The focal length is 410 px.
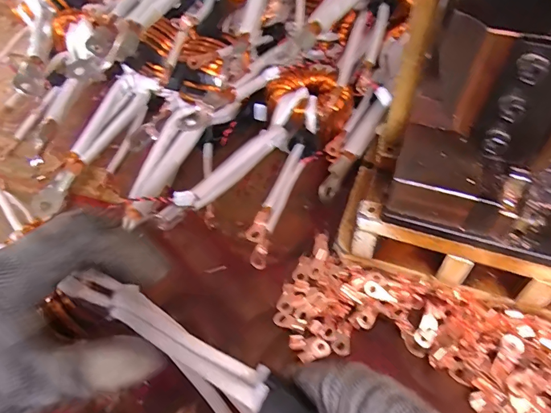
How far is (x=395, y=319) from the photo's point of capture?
0.300 metres

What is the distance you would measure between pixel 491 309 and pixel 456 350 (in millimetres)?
43

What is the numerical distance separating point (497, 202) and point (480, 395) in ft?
0.415

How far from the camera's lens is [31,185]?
1.330 ft

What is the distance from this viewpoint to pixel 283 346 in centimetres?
29.2

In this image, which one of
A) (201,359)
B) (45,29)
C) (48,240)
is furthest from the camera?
(45,29)

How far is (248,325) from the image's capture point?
0.998 feet

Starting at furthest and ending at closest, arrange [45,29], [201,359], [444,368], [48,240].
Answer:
[45,29] → [444,368] → [201,359] → [48,240]

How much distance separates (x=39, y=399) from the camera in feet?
0.559

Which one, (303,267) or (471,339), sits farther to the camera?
(303,267)

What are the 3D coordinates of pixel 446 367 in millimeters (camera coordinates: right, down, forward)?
(116, 109, 277)

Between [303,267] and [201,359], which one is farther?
[303,267]

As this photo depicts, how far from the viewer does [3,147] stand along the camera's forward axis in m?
0.443

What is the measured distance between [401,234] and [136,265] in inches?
6.95

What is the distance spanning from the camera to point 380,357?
287 mm

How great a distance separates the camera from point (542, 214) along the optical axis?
0.888ft

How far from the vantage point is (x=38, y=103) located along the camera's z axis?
0.458 m

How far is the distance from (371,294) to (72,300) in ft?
0.682

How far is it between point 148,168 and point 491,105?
282 mm

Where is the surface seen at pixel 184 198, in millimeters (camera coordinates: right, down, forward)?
(-69, -6, 311)

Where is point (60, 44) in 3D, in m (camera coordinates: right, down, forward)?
(-0.239, -0.179, 0.453)

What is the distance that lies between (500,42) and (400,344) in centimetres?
20.4

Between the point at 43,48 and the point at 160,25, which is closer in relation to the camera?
the point at 160,25
